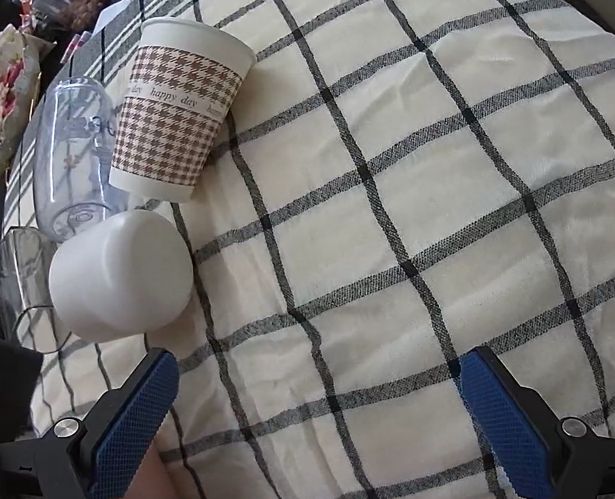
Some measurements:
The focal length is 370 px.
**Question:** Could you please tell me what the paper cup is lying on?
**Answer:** The paper cup is lying on a cream cloth with dark checked lines.

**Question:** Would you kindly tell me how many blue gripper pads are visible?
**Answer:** There are two blue gripper pads visible.

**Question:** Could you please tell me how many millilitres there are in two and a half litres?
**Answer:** 2,500 millilitres

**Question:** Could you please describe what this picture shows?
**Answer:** A gripper with two blue-padded fingers is held over a cream cloth with dark checked lines, where a patterned paper cup, a rounded white object and some clear containers lie towards the left.

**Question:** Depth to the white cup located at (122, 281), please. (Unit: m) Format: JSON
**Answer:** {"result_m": 0.154}

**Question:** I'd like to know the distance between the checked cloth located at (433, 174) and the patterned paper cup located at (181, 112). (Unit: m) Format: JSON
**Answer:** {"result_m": 0.124}

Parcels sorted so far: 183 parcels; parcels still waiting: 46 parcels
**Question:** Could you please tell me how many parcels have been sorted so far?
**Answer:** So far, 183 parcels have been sorted.

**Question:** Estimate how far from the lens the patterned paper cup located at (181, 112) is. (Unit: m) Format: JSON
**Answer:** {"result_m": 0.165}

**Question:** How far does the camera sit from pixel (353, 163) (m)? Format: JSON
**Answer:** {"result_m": 0.172}

